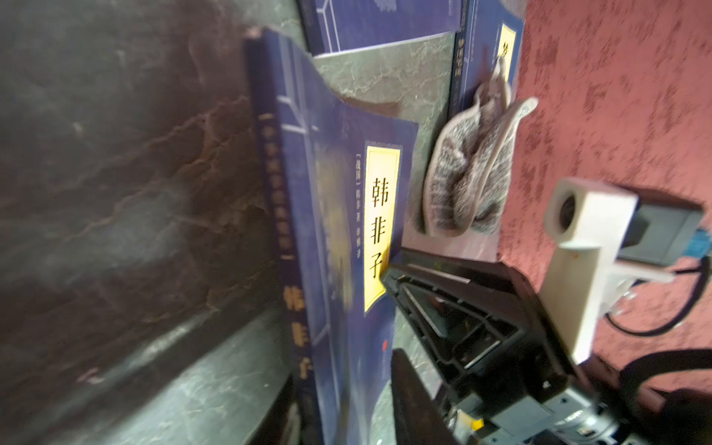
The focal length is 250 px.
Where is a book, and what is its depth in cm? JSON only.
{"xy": [342, 25], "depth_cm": 10.8}
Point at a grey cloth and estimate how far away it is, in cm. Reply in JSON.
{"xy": [468, 178], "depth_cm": 22.2}
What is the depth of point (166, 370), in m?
0.085
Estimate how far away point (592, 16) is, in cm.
39.3
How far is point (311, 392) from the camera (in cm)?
6.9
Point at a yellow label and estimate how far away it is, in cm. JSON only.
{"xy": [382, 158], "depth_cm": 14.1}
